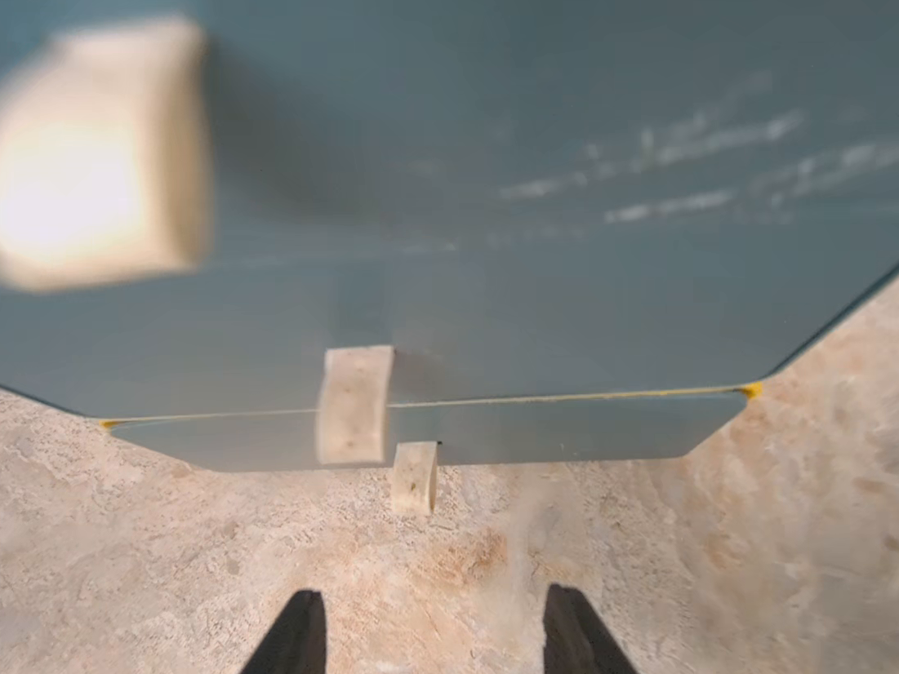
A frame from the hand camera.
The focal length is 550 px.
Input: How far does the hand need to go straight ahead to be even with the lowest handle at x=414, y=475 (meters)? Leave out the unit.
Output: 0.070
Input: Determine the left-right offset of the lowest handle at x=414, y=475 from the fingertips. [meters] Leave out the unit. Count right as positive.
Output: -0.008
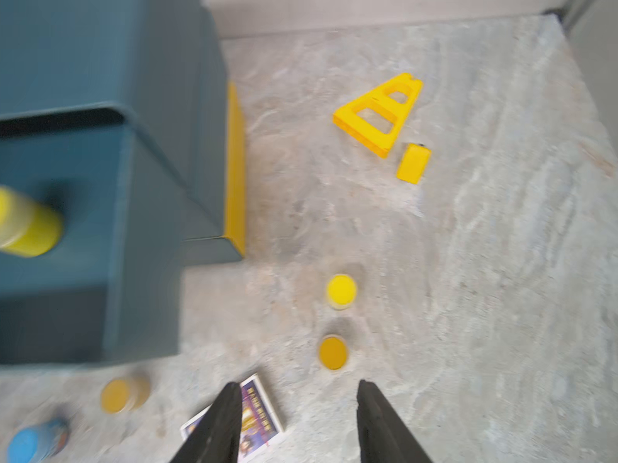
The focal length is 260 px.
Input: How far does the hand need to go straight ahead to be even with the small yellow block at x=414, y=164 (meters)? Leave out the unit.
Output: 0.286
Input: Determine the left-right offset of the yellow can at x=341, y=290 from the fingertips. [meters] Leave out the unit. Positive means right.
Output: 0.044
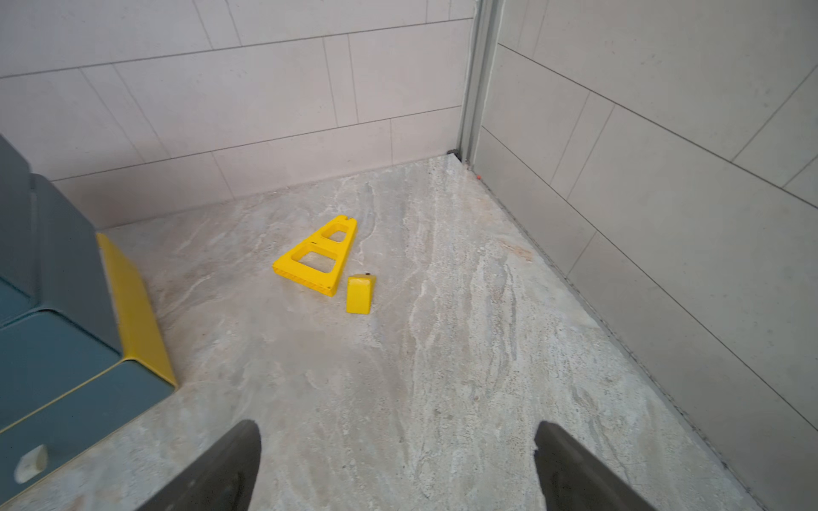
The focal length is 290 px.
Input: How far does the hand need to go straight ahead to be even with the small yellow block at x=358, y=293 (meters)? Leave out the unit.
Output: 0.242
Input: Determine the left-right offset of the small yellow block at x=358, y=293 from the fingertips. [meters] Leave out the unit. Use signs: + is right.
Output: -0.051
